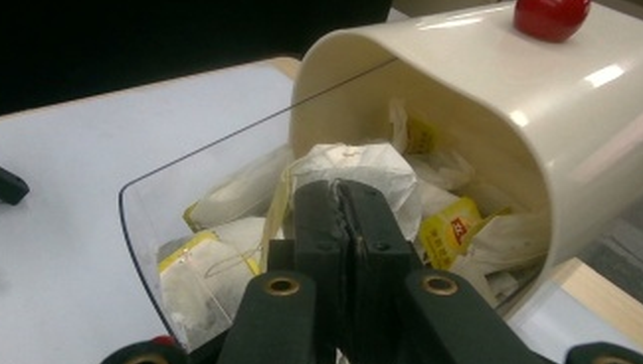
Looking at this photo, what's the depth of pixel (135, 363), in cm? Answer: 5.5
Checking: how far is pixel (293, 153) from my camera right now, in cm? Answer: 21.0
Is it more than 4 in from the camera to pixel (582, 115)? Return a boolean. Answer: True
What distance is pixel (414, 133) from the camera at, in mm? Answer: 228
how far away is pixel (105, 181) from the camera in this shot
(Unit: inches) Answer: 14.2
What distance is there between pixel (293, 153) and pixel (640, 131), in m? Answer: 0.136
